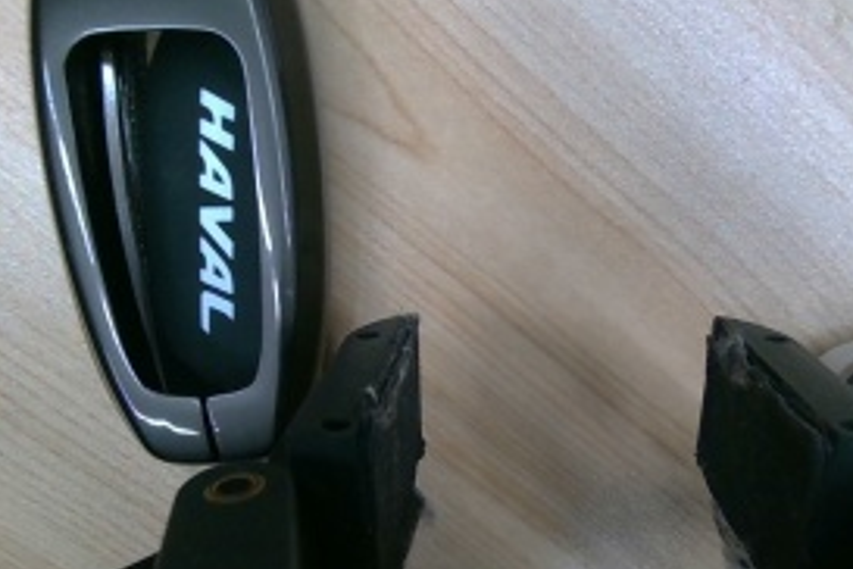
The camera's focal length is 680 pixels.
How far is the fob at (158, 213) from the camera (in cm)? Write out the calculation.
Physical size ≈ 3.9 cm
Edges: (58, 223), (320, 198)
Size in the image = √((320 - 58)² + (223 - 198)²) = 263 px
Depth = focal length × physical size / size in the image = 680 × 3.9 / 263 = 10.1 cm
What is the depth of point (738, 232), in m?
0.122
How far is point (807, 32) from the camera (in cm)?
11.6
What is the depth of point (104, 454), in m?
0.123
